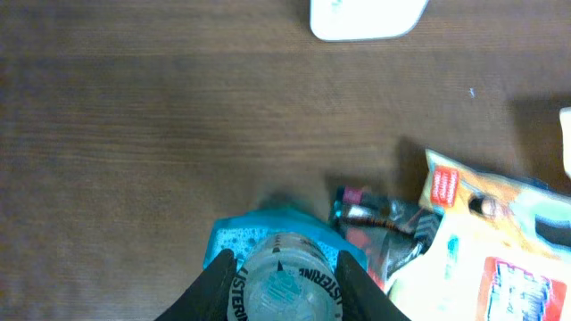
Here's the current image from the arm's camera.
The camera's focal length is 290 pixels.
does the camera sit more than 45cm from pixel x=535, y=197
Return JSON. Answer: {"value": false}
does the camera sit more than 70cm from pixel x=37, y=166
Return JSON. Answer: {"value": false}
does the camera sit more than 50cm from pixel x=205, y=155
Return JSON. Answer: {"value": false}
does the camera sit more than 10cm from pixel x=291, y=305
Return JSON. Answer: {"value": false}
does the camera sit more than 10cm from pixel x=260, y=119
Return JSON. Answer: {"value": true}
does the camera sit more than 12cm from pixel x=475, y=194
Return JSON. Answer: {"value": true}
